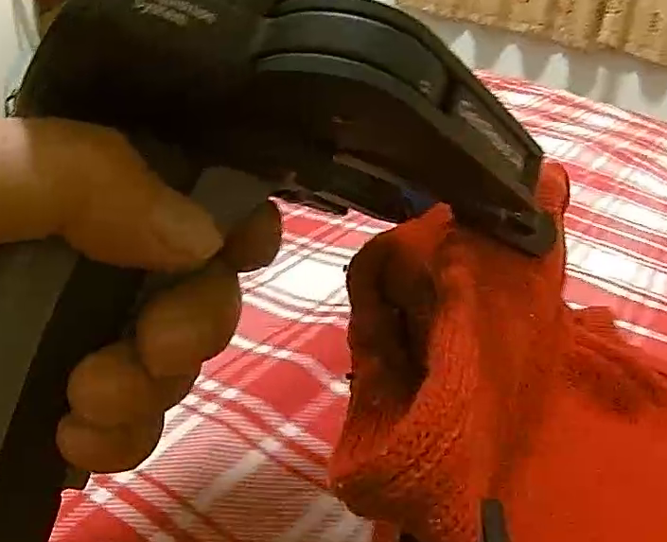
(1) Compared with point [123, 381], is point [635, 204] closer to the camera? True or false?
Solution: False
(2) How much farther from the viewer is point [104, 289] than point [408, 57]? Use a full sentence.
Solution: Behind point [408, 57], at a greater camera distance, sits point [104, 289], by 1.0 inches.
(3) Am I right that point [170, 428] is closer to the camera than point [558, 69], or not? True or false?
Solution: True
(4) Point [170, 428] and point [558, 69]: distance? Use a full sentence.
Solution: The distance of point [170, 428] from point [558, 69] is about 83.2 inches.
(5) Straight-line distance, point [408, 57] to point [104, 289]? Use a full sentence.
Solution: Taking depth into account, point [408, 57] and point [104, 289] are 3.1 inches apart.
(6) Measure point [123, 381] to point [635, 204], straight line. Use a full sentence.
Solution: Point [123, 381] and point [635, 204] are 23.4 inches apart.
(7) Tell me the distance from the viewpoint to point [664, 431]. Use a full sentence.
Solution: From the lens, point [664, 431] is about 9.4 inches away.
